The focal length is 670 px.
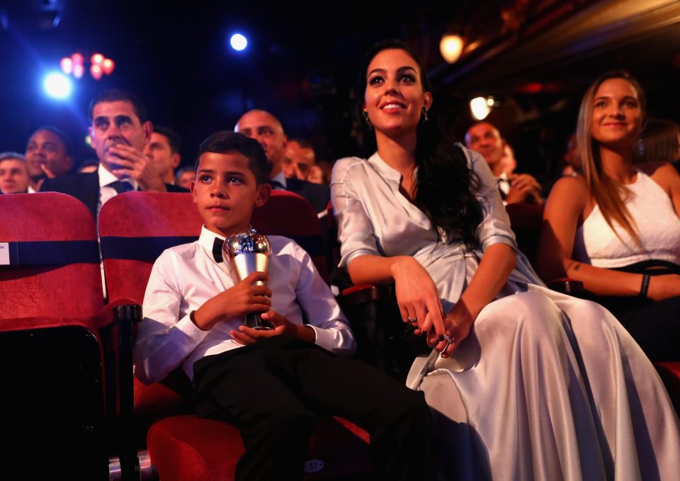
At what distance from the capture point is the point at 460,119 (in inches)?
392

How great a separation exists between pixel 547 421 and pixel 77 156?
24.9 feet

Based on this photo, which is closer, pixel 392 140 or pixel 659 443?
pixel 659 443

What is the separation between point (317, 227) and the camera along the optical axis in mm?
2361

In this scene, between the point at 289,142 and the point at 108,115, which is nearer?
the point at 108,115

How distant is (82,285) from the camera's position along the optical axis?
202 cm

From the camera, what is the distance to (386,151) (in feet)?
7.89

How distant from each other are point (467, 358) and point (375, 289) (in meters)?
0.32

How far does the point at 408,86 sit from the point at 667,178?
1.13 meters

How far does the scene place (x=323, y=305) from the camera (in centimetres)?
203

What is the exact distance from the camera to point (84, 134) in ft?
27.4

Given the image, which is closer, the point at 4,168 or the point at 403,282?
the point at 403,282

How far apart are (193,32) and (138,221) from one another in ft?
20.0

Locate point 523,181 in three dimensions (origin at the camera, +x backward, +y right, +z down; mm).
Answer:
(-3465, 948, -303)

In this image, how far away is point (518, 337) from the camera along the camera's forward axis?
5.67ft

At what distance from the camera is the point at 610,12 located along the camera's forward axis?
6859 mm

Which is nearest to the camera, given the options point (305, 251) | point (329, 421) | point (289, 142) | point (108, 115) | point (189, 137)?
point (329, 421)

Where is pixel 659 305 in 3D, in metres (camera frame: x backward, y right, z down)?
(-2.16, 1.03, 0.21)

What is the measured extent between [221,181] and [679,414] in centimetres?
145

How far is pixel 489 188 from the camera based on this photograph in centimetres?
234

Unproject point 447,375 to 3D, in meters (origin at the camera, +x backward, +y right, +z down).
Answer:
(-1.82, 0.29, 0.37)

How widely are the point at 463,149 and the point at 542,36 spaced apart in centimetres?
629

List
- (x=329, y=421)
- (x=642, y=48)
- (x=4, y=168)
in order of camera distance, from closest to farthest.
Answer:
(x=329, y=421) < (x=4, y=168) < (x=642, y=48)
